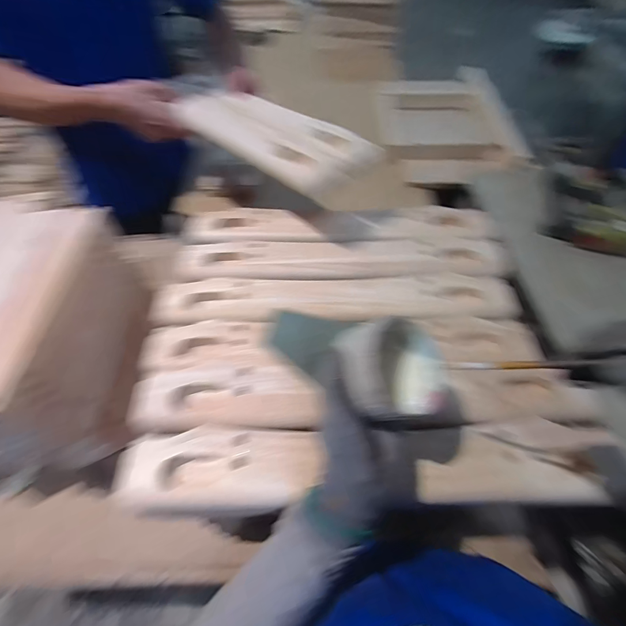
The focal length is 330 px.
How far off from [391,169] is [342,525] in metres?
0.848

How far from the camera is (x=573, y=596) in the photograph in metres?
0.789

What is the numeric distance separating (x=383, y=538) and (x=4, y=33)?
98.5 cm

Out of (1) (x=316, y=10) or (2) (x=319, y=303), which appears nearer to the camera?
(2) (x=319, y=303)

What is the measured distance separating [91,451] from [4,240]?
28.7cm

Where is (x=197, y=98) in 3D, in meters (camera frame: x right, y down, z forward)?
(-0.206, -0.381, 0.578)

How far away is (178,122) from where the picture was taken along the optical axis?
0.539 meters

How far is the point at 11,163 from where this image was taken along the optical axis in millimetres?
1922

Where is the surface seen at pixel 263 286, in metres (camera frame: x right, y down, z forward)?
(-0.072, -0.038, 0.473)

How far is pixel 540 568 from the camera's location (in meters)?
0.447

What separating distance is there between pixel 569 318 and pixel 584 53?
1.791m

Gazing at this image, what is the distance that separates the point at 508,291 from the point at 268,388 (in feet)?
1.195

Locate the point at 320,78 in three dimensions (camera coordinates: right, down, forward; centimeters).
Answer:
(3.0, -90.4, 125.1)

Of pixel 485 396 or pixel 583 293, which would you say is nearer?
pixel 485 396

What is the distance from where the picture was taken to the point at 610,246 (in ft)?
1.857

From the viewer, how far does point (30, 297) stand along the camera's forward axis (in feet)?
1.189

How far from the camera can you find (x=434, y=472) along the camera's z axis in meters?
0.317

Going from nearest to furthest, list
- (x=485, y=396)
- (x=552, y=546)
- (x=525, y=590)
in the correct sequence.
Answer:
1. (x=525, y=590)
2. (x=485, y=396)
3. (x=552, y=546)

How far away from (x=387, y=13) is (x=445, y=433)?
1.526 meters

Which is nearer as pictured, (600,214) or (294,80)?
(600,214)

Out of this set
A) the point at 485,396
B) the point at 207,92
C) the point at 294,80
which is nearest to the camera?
the point at 485,396

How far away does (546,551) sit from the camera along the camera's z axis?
84.0 centimetres

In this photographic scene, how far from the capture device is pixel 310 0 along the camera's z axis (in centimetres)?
136.6
